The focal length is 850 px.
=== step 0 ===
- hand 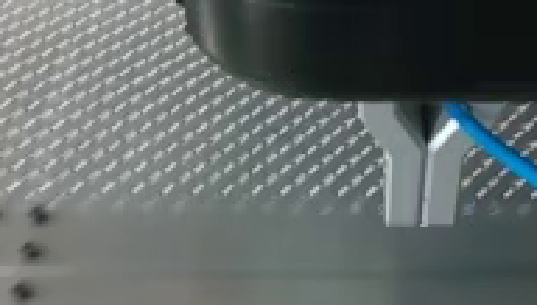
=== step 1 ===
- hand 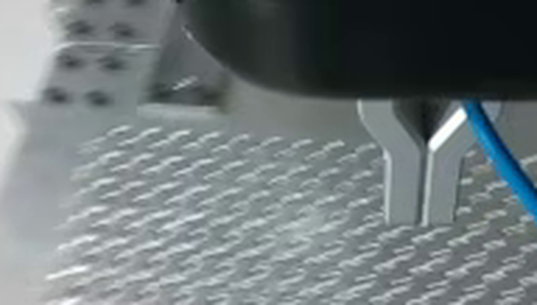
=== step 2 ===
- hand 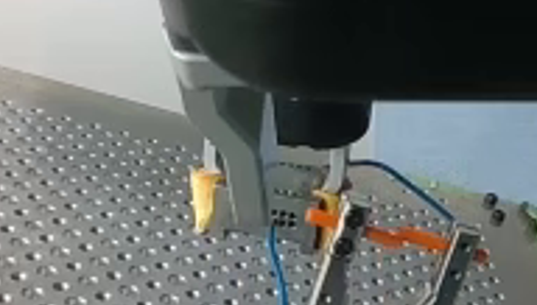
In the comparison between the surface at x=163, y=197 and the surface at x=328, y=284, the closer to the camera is the surface at x=328, y=284.
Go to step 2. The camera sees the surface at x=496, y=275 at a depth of 0.54 m.
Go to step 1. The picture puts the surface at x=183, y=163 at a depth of 0.53 m.
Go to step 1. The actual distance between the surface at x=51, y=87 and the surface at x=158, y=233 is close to 0.15 m.
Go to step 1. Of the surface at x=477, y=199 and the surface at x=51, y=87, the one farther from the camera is the surface at x=51, y=87.
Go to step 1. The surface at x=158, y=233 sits 0.51 m from the camera.
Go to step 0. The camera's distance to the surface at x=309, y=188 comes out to 0.59 m.
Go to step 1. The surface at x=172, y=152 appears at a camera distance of 0.54 m.
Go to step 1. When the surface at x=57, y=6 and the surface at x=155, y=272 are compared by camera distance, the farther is the surface at x=57, y=6.
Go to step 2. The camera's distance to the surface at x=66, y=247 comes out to 0.45 m.
